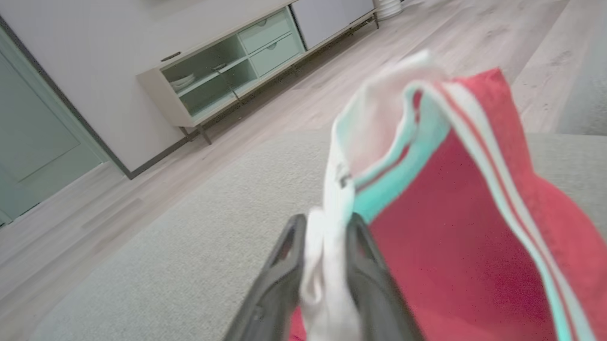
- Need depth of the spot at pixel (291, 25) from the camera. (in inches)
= 84.0
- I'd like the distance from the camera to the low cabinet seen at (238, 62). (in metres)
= 1.956
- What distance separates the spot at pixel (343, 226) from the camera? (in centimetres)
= 9.1
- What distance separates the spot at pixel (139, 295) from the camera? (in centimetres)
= 28.4
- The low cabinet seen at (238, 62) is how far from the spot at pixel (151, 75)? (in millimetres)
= 512
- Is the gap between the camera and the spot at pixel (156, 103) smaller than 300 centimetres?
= Yes
